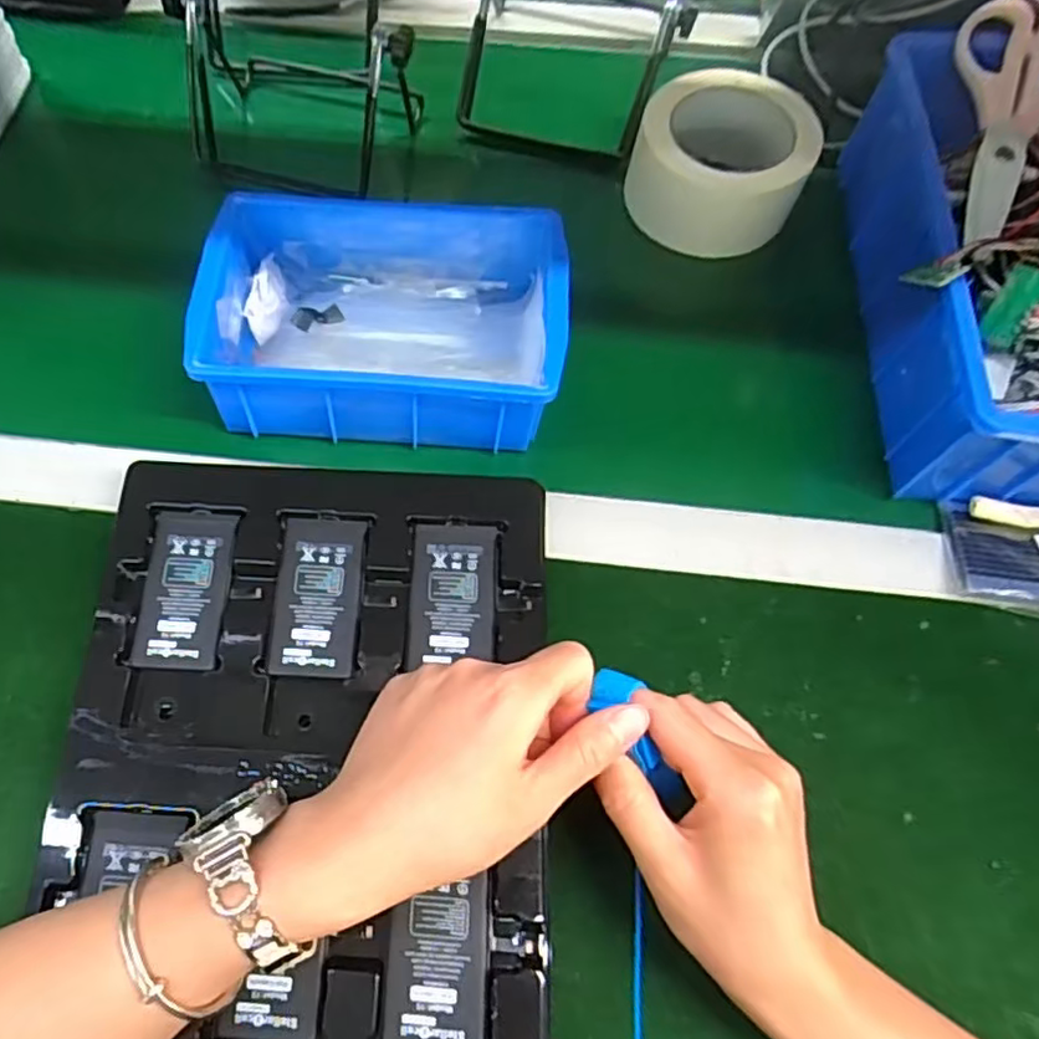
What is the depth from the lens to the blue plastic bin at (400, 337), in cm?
43.7
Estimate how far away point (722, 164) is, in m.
0.459
